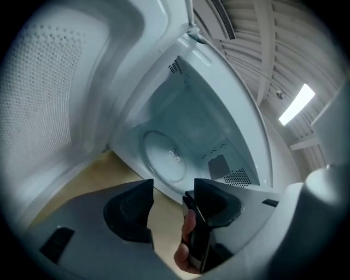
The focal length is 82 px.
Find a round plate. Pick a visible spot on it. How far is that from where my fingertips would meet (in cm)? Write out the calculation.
Where the fingertips would meet: at (181, 177), depth ≈ 11.0 cm
Round plate: at (163, 159), depth ≈ 23.6 cm
Ahead = object depth − fingertip depth = 23.6 − 11.0 = 12.6 cm
Right of the fingertips ≈ -4.2 cm
Down from the fingertips ≈ 0.4 cm
Straight-line distance = √(ahead² + right² + down²) = √(12.6² + (-4.2)² + 0.4²) = 13.3 cm
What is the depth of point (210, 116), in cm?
32.6
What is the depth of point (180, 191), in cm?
19.9
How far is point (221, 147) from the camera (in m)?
0.339
